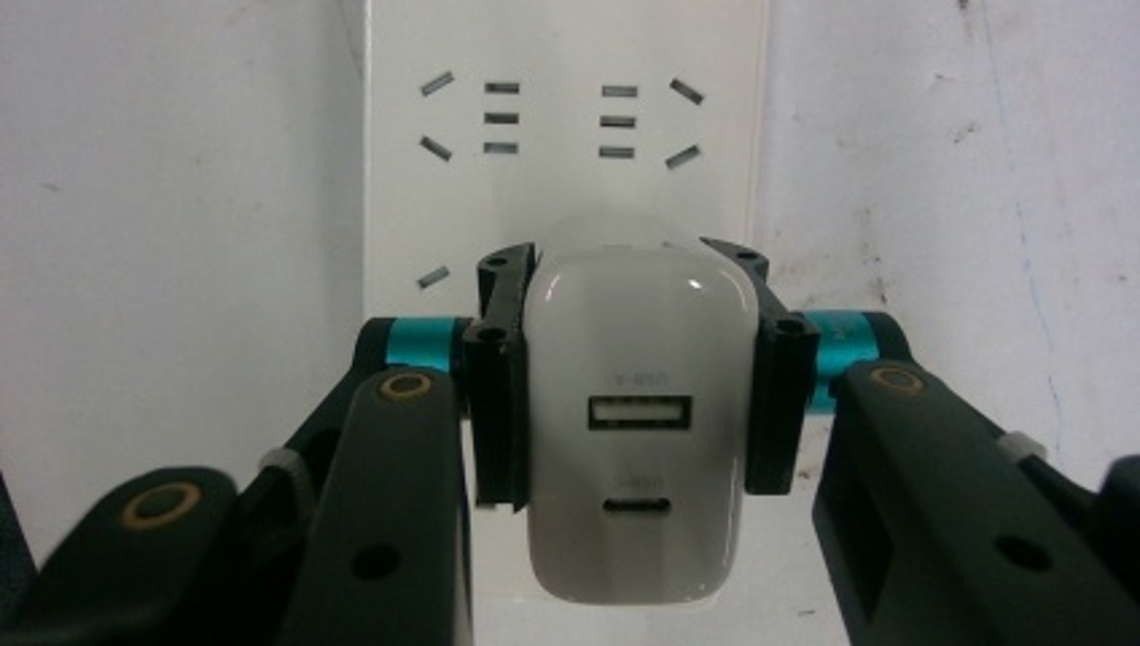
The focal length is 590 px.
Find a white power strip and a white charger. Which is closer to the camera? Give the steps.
White power strip: at (560, 109), depth: about 12.5 cm
White charger: at (643, 310), depth: about 8.5 cm
Depths: 8.5 < 12.5
Closer to the camera: white charger
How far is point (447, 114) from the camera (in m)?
0.127
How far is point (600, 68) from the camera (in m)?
0.124
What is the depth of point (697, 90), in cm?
12.3
